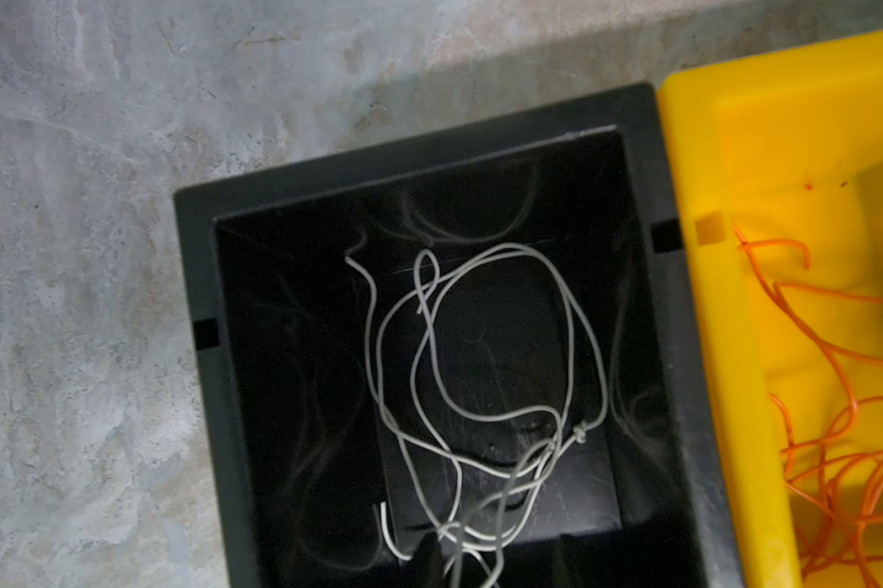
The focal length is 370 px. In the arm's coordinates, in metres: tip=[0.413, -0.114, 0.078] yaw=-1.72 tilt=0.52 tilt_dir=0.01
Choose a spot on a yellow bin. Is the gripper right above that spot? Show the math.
Yellow bin: pixel (858, 145)
Going straight down, the gripper lands at: (507, 471)
Offset right in the picture ≈ 0.115 m
Offset up in the picture ≈ 0.108 m
Picture right, in the arm's axes = (cos(yaw), sin(yaw)) = (cos(-1.72), sin(-1.72)) = (-0.149, -0.989)
Picture up, in the arm's axes = (-sin(yaw), cos(yaw)) = (0.989, -0.149)
Move = offset right * picture right + offset up * picture up = 0.115 * (-0.149, -0.989) + 0.108 * (0.989, -0.149) = (0.090, -0.130) m
Goal = tip + move = (0.413, -0.114) + (0.090, -0.130) = (0.503, -0.244) m
Length of the move = sqrt(0.090^2 + (-0.130)^2) = 0.158 m
Lined up (within 0.02 m)? 0.158 >= 0.02, so no
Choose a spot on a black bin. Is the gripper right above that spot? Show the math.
Black bin: pixel (553, 178)
Going straight down, the gripper lands at: (507, 471)
Offset right in the picture ≈ 0.017 m
Offset up in the picture ≈ 0.091 m
Picture right, in the arm's axes = (cos(yaw), sin(yaw)) = (cos(-1.72), sin(-1.72)) = (-0.149, -0.989)
Picture up, in the arm's axes = (-sin(yaw), cos(yaw)) = (0.989, -0.149)
Move = offset right * picture right + offset up * picture up = 0.017 * (-0.149, -0.989) + 0.091 * (0.989, -0.149) = (0.087, -0.030) m
Goal = tip + move = (0.413, -0.114) + (0.087, -0.030) = (0.500, -0.144) m
Length of the move = sqrt(0.087^2 + (-0.030)^2) = 0.092 m
Lined up (within 0.02 m)? 0.092 >= 0.02, so no
